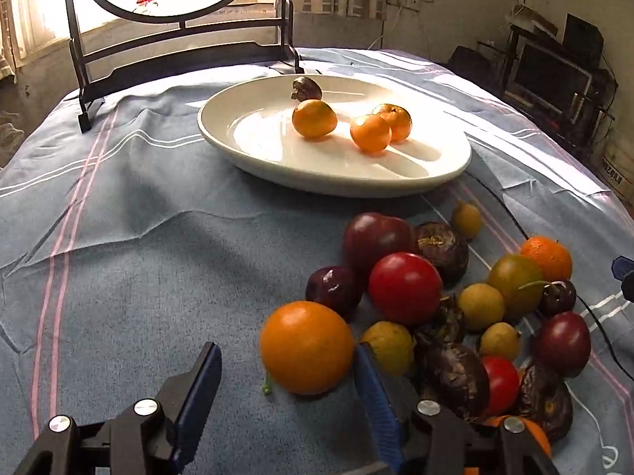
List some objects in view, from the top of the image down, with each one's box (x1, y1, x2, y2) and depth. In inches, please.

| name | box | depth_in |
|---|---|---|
| white oval plate | [198, 75, 471, 198] | 10.9 |
| orange fruit | [292, 99, 338, 139] | 9.4 |
| orange fruit | [372, 104, 412, 143] | 9.7 |
| orange fruit | [350, 115, 392, 154] | 9.0 |
| red tomato | [368, 252, 442, 326] | 4.7 |
| orange fruit | [259, 301, 355, 395] | 4.1 |
| red tomato | [482, 356, 520, 416] | 4.0 |

